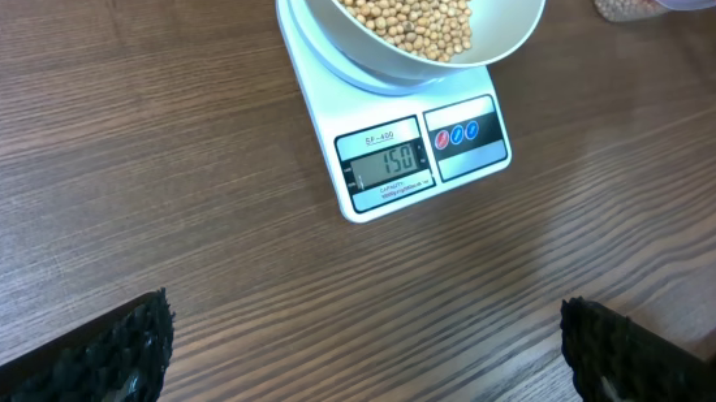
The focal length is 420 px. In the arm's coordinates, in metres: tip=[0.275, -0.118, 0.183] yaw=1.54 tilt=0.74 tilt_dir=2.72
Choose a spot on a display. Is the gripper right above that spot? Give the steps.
Display: pixel (392, 161)
Going straight down, the gripper lands at: (277, 279)
Offset right in the picture ≈ 0.074 m
Offset up in the picture ≈ 0.082 m
Picture right, in the arm's axes = (cos(yaw), sin(yaw)) = (cos(1.54), sin(1.54)) = (0.031, 1.000)
Picture up, in the arm's axes = (-sin(yaw), cos(yaw)) = (-1.000, 0.031)
Move = offset right × picture right + offset up × picture up = 0.074 × (0.031, 1.000) + 0.082 × (-1.000, 0.031) = (-0.080, 0.077) m
Target = tip + move = (0.275, -0.118) + (-0.080, 0.077) = (0.195, -0.041) m
Length of the move = √((-0.080)² + 0.077²) = 0.111 m
Lined up (within 0.02 m)? 0.111 ≥ 0.02, so no
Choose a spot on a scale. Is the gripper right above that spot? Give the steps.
Scale: pixel (412, 134)
Going straight down, the gripper lands at: (277, 279)
Offset right in the picture ≈ 0.088 m
Offset up in the picture ≈ 0.104 m
Picture right, in the arm's axes = (cos(yaw), sin(yaw)) = (cos(1.54), sin(1.54)) = (0.031, 1.000)
Picture up, in the arm's axes = (-sin(yaw), cos(yaw)) = (-1.000, 0.031)
Move = offset right × picture right + offset up × picture up = 0.088 × (0.031, 1.000) + 0.104 × (-1.000, 0.031) = (-0.101, 0.091) m
Target = tip + move = (0.275, -0.118) + (-0.101, 0.091) = (0.174, -0.027) m
Length of the move = √((-0.101)² + 0.091²) = 0.136 m
Lined up (within 0.02 m)? 0.136 ≥ 0.02, so no
